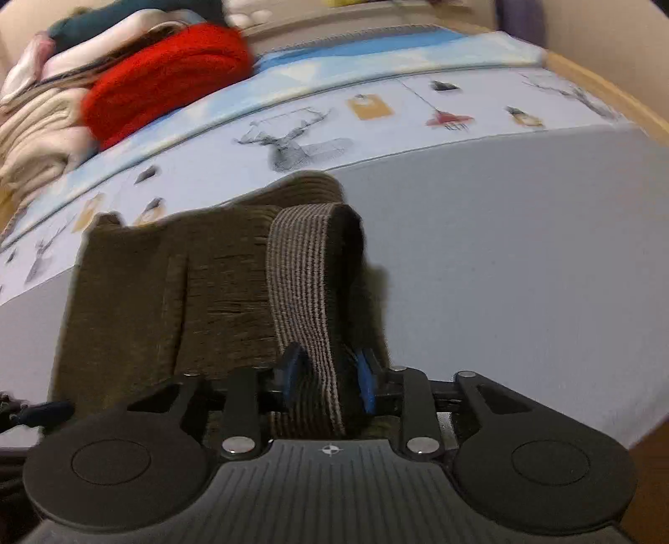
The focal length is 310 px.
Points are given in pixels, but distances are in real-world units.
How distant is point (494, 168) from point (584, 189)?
0.404 feet

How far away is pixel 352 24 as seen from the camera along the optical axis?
3.334 feet

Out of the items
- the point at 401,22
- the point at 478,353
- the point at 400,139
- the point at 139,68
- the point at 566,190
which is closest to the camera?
the point at 478,353

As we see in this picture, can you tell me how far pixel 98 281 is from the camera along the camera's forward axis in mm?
241

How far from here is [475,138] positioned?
0.38 meters

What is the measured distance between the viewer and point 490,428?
59 mm

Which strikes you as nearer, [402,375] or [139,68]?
[402,375]

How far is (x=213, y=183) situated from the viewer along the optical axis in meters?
0.44

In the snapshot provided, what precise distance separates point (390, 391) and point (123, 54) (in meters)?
1.17

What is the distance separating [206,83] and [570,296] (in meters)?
0.97

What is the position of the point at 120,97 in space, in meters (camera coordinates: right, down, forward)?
(-0.642, -0.558, 0.666)

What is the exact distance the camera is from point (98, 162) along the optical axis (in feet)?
2.48

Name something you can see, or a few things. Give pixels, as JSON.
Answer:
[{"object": "striped grey waistband", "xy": [310, 301]}]

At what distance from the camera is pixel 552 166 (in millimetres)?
313

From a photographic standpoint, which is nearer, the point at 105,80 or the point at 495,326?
the point at 495,326

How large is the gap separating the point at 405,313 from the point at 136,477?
21.9cm

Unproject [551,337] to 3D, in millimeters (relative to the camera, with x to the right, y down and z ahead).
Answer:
(168, 43, 195)

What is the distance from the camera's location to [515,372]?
0.617ft
